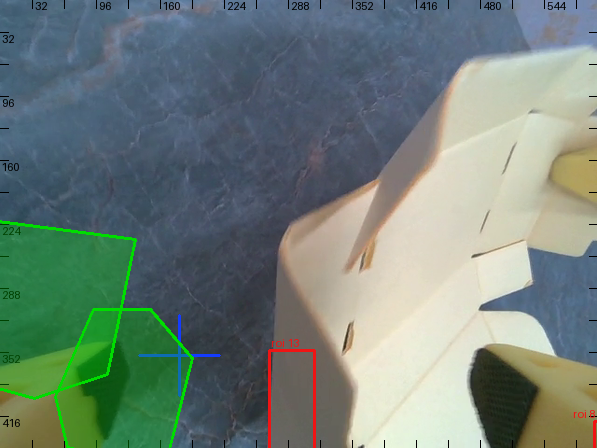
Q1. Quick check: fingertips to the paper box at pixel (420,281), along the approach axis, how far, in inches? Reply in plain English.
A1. Projected onto the approach axis, the distance from the fingertips to the paper box at pixel (420,281) comes to 3.7 in.

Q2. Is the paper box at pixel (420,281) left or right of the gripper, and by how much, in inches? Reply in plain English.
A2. To be in line with the paper box at pixel (420,281), the fingertips should slide 2.5 in to the right.

